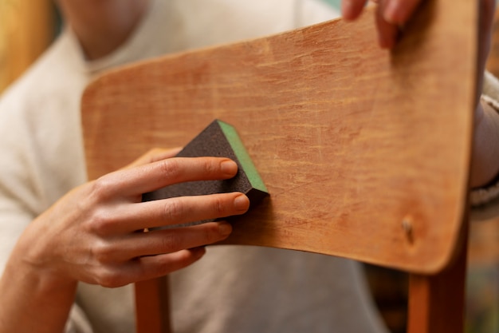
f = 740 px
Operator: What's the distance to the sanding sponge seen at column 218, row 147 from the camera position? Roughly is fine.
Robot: ~0.55 meters
